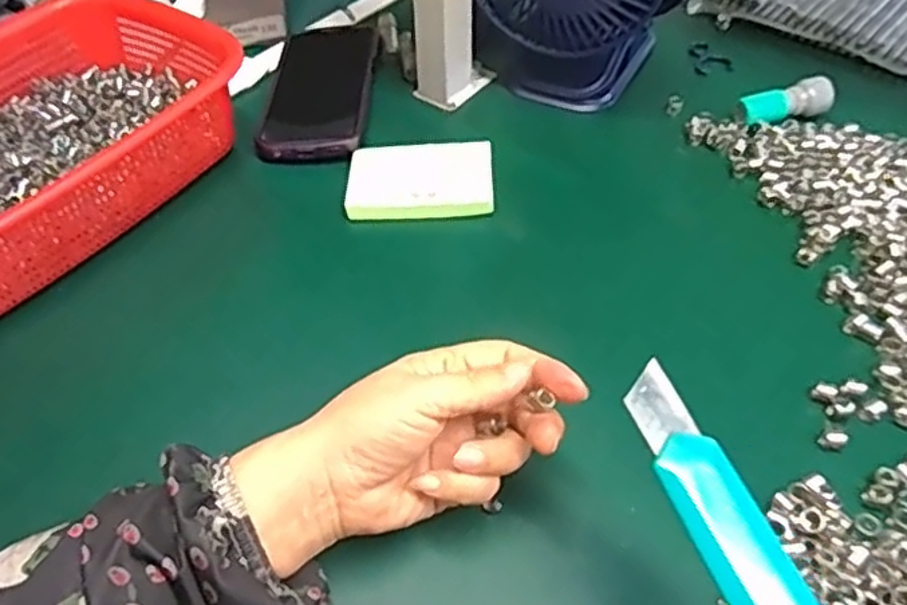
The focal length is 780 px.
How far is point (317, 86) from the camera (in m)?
0.589
